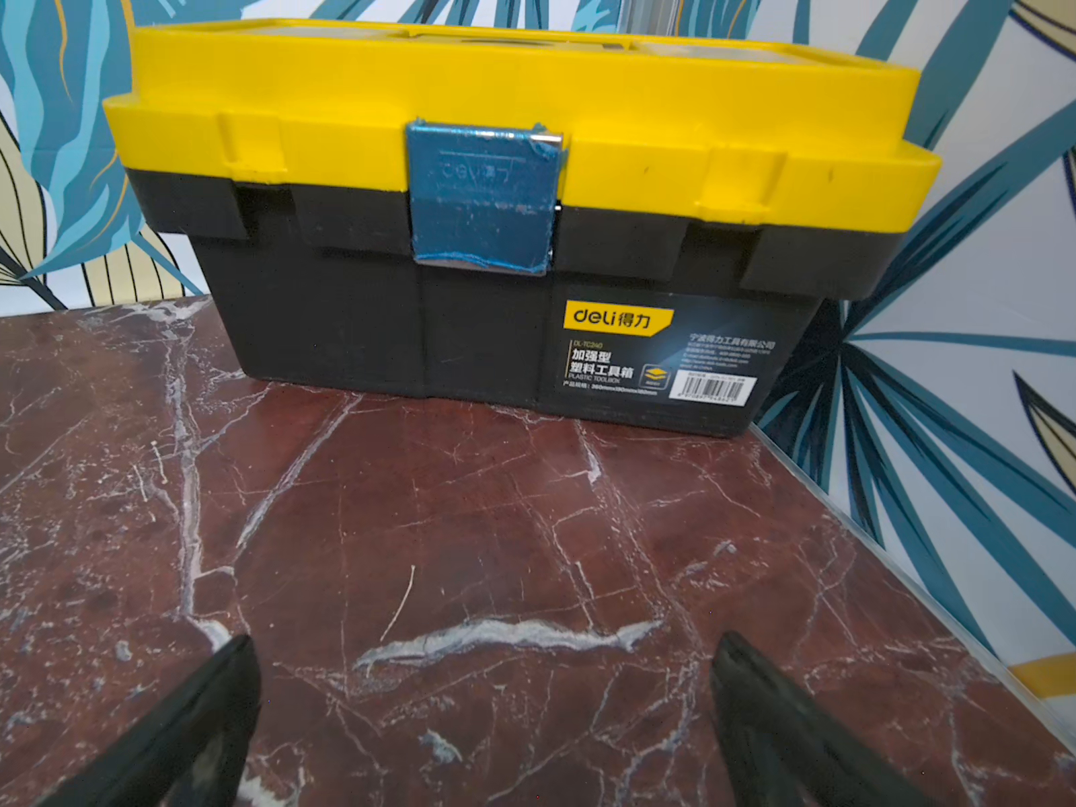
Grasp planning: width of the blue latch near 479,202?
Somewhere near 6.5 cm.
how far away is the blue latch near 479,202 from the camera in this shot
It's roughly 20.1 cm from the lens.
